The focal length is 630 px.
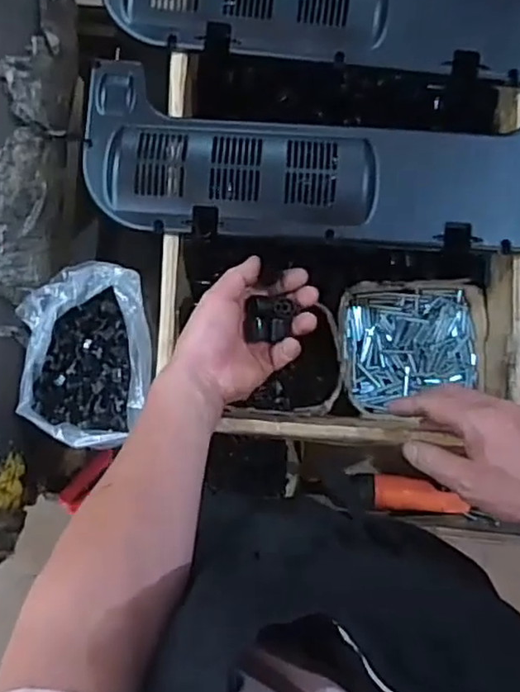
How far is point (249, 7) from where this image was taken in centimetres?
58.1

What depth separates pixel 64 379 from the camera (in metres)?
0.641

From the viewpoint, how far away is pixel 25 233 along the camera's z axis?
0.612m

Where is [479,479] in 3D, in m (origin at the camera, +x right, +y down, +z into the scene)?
(0.166, 0.100, 0.497)

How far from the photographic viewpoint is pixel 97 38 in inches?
34.01

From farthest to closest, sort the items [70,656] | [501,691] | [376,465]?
[376,465]
[70,656]
[501,691]

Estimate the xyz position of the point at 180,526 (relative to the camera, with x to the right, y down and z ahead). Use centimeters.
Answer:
(-6.1, 13.6, 48.8)

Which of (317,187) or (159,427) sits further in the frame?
(317,187)

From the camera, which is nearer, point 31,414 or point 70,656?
point 70,656

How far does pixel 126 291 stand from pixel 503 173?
387 mm

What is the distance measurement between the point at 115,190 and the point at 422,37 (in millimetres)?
331

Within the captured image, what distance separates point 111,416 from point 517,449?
367mm

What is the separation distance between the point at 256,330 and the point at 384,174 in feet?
0.759

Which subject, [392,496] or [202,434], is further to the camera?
[392,496]

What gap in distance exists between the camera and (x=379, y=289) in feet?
2.258

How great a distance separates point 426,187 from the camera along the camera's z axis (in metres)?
0.668

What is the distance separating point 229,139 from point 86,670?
442 millimetres

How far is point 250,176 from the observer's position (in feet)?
1.908

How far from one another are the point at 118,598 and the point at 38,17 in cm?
53.3

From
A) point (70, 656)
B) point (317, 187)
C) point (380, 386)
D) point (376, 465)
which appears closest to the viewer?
point (70, 656)

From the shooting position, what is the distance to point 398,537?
22.27 inches

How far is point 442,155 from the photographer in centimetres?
65.7

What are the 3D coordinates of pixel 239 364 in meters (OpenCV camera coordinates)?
(-0.020, 0.016, 0.585)
